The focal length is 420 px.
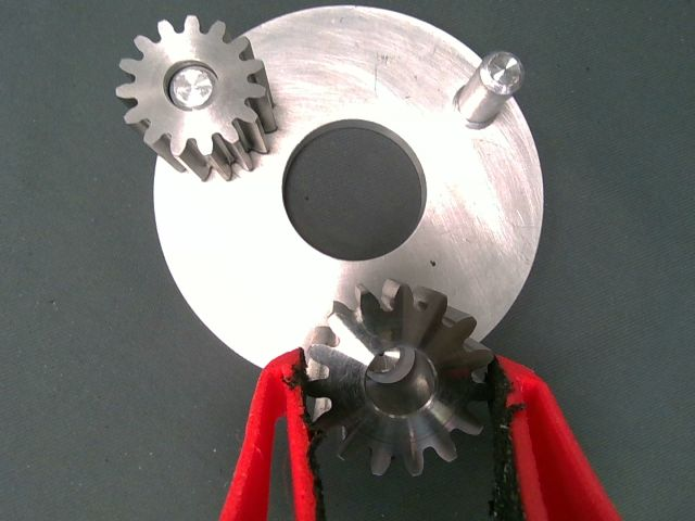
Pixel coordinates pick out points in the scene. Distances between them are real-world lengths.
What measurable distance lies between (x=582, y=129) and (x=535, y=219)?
4.4cm

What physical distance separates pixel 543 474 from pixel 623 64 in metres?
0.17

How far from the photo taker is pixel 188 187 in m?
0.14

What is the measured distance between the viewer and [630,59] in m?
0.17

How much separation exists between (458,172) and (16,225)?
0.505 feet

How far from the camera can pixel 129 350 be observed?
14.2 centimetres

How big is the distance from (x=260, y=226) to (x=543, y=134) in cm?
11.1

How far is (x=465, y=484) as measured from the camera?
0.15m

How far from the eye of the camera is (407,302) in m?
0.09

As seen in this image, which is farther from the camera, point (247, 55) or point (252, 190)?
point (252, 190)

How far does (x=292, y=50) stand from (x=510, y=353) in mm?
132

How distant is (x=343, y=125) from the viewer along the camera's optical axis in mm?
151

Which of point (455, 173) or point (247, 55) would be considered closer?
point (247, 55)

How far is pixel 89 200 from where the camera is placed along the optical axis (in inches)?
5.73

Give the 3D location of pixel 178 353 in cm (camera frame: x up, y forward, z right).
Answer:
(-3.0, 14.3, -6.0)

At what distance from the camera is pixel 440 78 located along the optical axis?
14.9 cm

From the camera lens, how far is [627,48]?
0.17 meters

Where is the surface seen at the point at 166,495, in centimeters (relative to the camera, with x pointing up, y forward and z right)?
(-7.7, 13.9, -6.3)

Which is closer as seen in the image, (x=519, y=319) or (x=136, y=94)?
(x=136, y=94)

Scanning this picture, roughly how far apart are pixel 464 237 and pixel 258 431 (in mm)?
100

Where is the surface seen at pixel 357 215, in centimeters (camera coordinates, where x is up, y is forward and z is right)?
(1.8, 15.1, 0.1)
